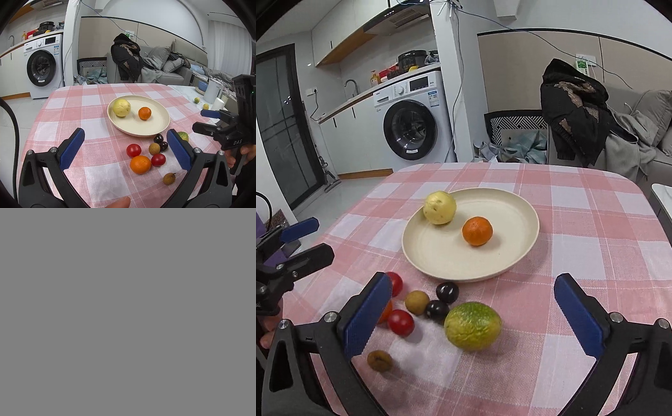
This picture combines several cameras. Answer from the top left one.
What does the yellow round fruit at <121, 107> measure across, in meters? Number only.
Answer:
0.053
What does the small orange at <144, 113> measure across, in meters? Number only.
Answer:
0.039
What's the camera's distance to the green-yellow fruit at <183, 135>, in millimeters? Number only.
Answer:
193
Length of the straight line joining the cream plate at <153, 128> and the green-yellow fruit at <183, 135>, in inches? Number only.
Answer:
3.7
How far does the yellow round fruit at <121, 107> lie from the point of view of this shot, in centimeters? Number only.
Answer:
27.6
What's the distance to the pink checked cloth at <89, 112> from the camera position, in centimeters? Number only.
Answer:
30.3
